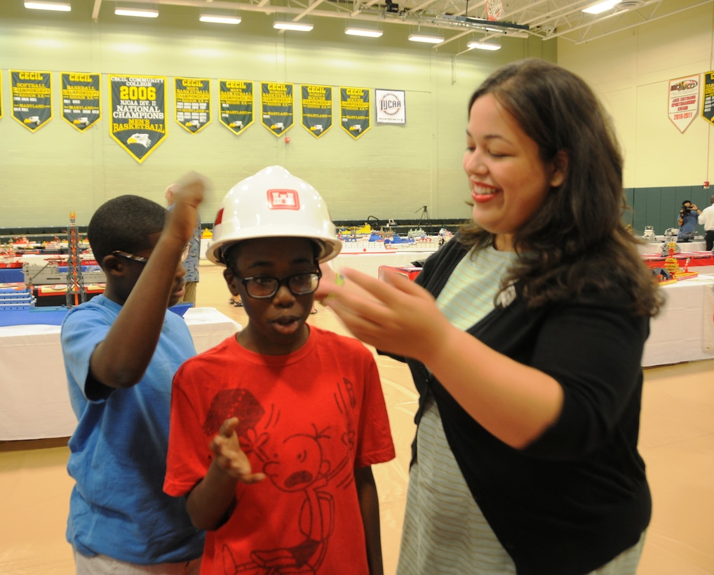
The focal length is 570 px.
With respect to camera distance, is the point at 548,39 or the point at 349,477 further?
the point at 548,39

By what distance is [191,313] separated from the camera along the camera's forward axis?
407cm

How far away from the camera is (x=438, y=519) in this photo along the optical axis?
1.12 meters

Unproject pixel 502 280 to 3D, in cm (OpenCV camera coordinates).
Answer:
(26, -1, 104)

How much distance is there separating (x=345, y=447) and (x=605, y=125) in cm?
78

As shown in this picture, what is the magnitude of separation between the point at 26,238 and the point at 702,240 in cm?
1485

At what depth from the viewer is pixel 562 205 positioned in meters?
0.99

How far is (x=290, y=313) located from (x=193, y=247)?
534 centimetres

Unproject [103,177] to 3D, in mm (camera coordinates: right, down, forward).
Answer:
(-6653, -2880, 15000)

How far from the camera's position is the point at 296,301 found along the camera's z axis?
1.11 metres

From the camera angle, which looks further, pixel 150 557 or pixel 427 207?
pixel 427 207

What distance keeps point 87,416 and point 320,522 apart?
542mm

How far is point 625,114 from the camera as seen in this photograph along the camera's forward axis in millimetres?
17109

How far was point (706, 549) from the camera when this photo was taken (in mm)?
2662

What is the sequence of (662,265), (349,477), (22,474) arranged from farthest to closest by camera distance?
(662,265) → (22,474) → (349,477)

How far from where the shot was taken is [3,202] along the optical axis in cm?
1420

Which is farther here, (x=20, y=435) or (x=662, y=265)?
(x=662, y=265)

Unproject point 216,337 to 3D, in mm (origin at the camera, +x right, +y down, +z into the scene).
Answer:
(-913, 326, 3711)

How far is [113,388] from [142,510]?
27 centimetres

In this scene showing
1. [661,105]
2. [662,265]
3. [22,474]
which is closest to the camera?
[22,474]

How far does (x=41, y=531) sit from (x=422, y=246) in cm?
778

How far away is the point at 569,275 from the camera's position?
91 centimetres

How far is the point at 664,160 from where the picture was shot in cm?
1595
